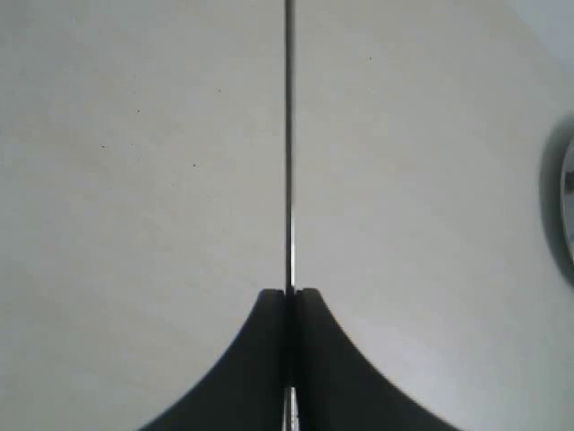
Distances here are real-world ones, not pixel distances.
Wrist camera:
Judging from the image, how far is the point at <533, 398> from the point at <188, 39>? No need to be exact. ~425 millimeters
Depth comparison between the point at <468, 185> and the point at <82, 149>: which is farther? The point at <468, 185>
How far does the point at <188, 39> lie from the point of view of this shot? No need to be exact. ~261 millimeters
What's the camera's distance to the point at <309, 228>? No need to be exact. ~298 millimeters
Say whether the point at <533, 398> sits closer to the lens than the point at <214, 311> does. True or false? False
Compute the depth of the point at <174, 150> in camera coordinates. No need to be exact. ~252 millimeters
